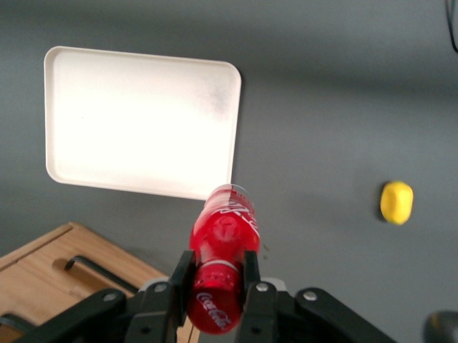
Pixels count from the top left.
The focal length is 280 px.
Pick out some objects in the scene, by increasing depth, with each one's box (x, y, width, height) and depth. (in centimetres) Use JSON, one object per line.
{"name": "wooden drawer cabinet", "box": [0, 222, 199, 121], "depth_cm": 41.8}
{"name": "yellow object", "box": [380, 181, 34, 44], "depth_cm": 50.5}
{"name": "white rectangular tray", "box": [44, 46, 197, 153], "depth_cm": 54.6}

